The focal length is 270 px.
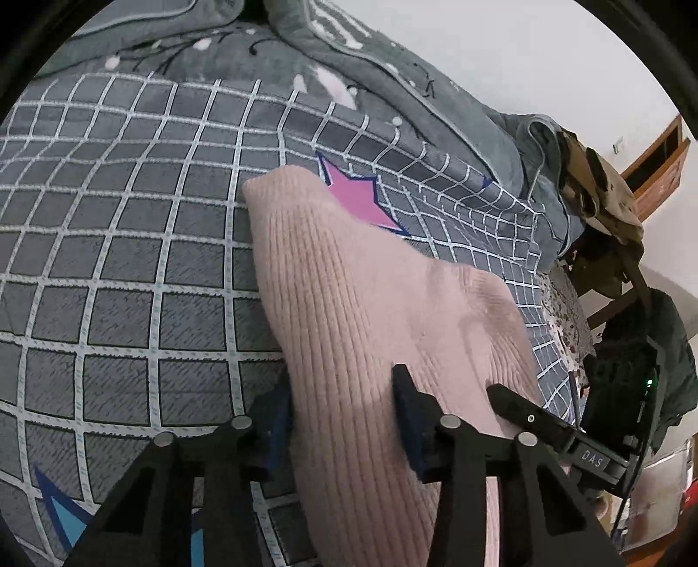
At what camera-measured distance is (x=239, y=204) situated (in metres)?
0.18

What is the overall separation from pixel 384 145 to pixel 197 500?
356 millimetres

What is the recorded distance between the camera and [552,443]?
0.11 m

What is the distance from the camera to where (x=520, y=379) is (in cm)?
17.0

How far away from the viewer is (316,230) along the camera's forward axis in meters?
0.14

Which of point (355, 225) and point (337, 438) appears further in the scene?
point (355, 225)

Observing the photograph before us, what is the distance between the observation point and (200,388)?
0.366 ft

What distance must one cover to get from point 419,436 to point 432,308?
0.11m

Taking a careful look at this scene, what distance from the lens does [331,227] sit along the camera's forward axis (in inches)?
5.64

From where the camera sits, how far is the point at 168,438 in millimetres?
63

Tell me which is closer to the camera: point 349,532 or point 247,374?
point 349,532

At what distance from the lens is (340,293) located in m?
0.12

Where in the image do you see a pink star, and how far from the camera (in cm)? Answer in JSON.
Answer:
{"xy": [358, 196], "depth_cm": 25.9}

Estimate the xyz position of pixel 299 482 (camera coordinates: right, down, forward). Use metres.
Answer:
(-0.020, 0.080, 0.099)

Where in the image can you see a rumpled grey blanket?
(349,57)

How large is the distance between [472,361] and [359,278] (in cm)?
9.8

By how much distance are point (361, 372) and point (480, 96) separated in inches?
33.42

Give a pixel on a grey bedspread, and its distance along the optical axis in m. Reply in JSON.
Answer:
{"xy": [131, 262], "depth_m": 0.118}

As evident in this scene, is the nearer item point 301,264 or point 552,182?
point 301,264

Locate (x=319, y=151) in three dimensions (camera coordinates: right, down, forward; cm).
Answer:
(-2.8, -16.4, 25.6)
